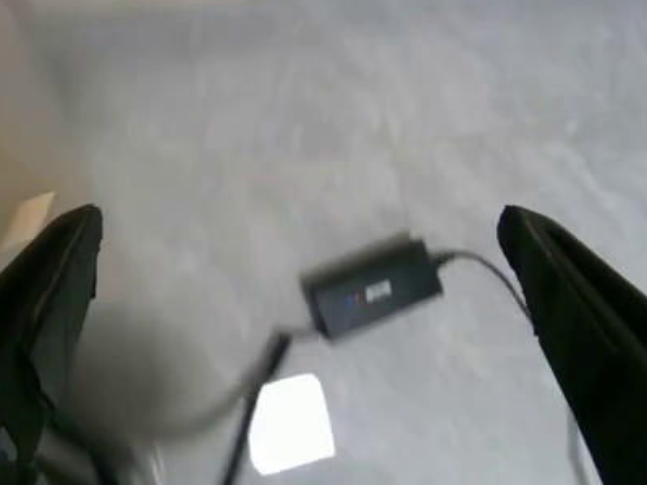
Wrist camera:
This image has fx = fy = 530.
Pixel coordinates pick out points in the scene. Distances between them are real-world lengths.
<question>How much distance lies between the spot at (288,398) and the spot at (544,196), point to point?</question>
<answer>0.559 meters.</answer>
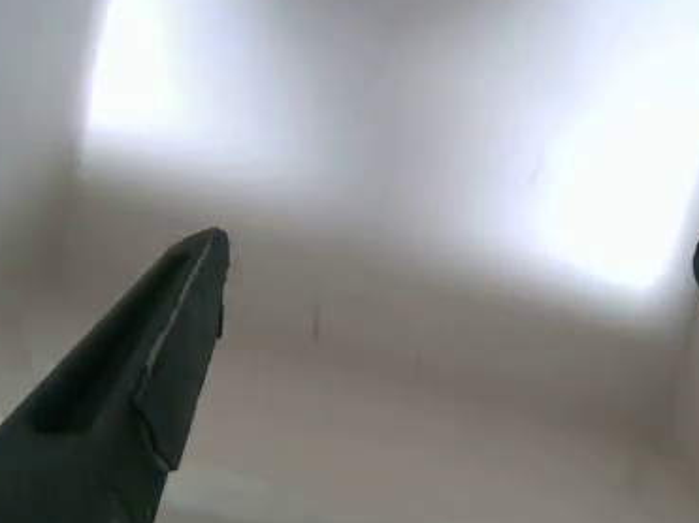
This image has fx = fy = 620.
<question>How much distance lies between the spot at (611,290) and the spot at (466,426), point to point?</question>
<answer>0.104 meters.</answer>
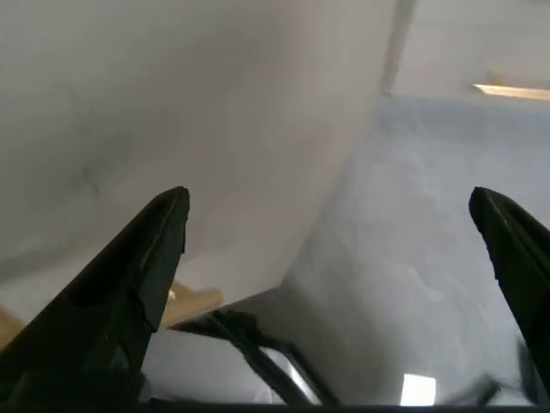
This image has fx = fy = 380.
<question>How much distance lies between the spot at (219,357) and the spot at (408,257), point to point?</question>
<answer>0.407 meters.</answer>
